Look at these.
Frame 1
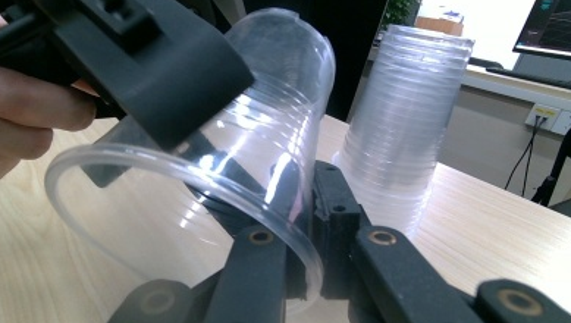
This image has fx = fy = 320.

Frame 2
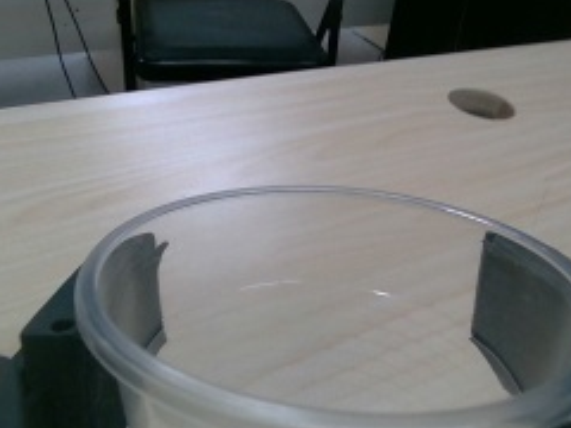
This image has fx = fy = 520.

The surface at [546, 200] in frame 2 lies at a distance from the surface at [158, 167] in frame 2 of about 218mm.
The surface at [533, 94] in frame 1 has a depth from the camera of 1244mm.
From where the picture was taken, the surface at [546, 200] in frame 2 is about 297mm away.
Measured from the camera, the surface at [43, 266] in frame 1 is 212mm away.
